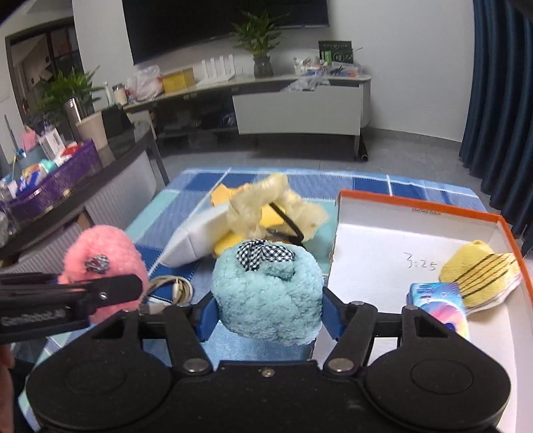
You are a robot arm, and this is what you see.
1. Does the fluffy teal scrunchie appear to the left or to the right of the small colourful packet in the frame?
left
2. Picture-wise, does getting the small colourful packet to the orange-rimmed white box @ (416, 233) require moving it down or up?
up
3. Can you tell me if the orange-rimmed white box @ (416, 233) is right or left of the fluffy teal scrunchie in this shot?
right
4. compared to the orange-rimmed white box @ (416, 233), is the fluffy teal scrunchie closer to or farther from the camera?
closer
